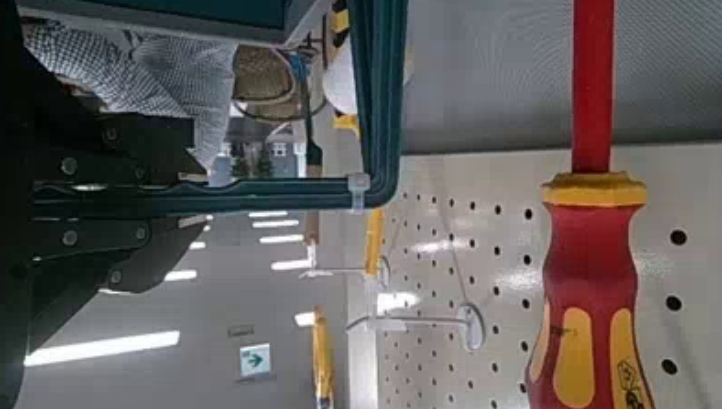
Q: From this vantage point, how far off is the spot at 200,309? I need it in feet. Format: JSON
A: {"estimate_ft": 10.3}
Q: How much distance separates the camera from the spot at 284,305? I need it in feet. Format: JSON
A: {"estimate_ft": 11.1}
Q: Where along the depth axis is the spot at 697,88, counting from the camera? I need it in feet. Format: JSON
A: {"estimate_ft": 0.6}
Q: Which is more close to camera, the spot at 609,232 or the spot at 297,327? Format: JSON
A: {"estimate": "spot at 609,232"}
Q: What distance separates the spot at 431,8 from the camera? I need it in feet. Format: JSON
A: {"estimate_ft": 1.3}
